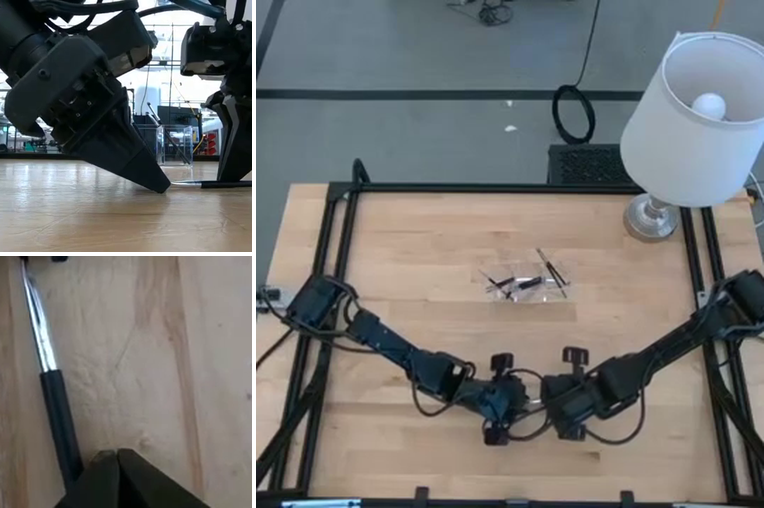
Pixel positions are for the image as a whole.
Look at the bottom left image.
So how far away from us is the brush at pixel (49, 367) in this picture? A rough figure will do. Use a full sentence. The distance from the camera to the brush at pixel (49, 367) is 4 inches.
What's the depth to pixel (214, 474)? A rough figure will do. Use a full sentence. Looking through the camera, pixel (214, 474) is about 4 inches away.
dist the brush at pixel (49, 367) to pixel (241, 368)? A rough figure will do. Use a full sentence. The brush at pixel (49, 367) and pixel (241, 368) sit about 2 inches from each other.
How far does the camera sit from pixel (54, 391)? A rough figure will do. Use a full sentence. From the viewpoint of this photo, pixel (54, 391) is 4 inches away.
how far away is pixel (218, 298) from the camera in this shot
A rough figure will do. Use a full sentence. From the viewpoint of this photo, pixel (218, 298) is 4 inches away.
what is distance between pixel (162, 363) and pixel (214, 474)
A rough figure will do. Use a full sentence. In the real scene, pixel (162, 363) and pixel (214, 474) are separated by 1 inch, point to point.
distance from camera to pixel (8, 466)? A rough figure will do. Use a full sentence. The estimated depth of pixel (8, 466) from the camera is 4 inches.
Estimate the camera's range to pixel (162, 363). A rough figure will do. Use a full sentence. The z-distance from the camera to pixel (162, 363) is 4 inches.
